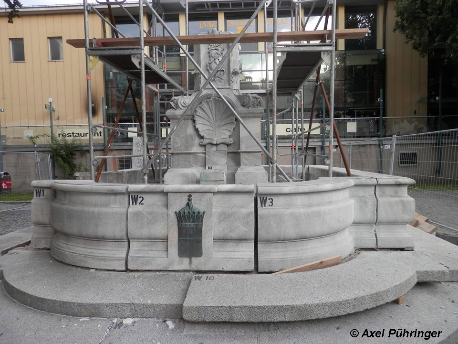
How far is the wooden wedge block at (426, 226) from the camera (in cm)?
541.6
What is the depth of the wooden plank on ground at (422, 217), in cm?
593.4
